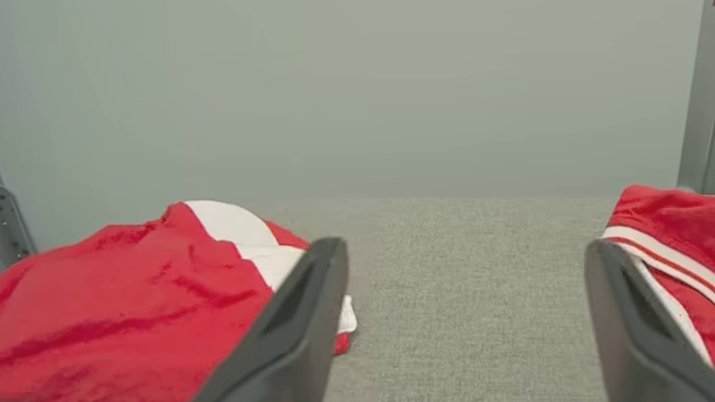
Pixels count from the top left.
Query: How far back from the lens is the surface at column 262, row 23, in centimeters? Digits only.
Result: 75.6
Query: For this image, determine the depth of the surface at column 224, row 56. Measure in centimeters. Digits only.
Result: 78.5
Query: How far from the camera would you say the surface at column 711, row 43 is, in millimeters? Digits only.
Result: 646
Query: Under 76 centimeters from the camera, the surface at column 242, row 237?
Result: yep
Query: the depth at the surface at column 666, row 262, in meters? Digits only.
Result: 0.320
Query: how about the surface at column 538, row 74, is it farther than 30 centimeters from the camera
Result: yep
